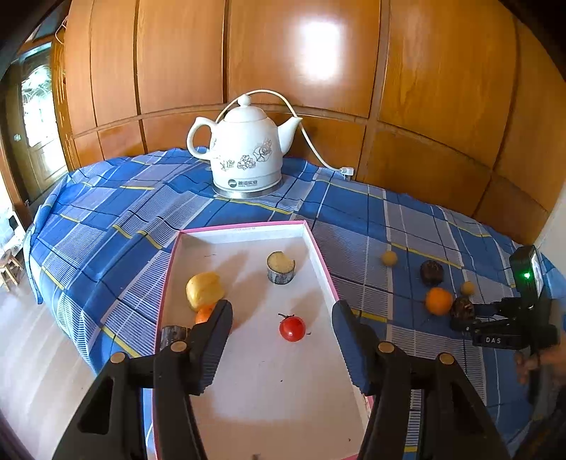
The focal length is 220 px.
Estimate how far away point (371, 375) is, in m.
0.06
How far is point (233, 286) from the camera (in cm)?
25.9
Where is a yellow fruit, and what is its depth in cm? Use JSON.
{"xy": [204, 290], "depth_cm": 22.3}
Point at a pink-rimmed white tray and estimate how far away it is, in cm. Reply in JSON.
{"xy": [248, 232], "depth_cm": 30.8}
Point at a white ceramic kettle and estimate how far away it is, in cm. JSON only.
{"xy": [248, 149], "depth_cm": 35.2}
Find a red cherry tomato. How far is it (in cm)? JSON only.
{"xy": [292, 328], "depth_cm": 19.9}
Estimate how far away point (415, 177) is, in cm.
46.4
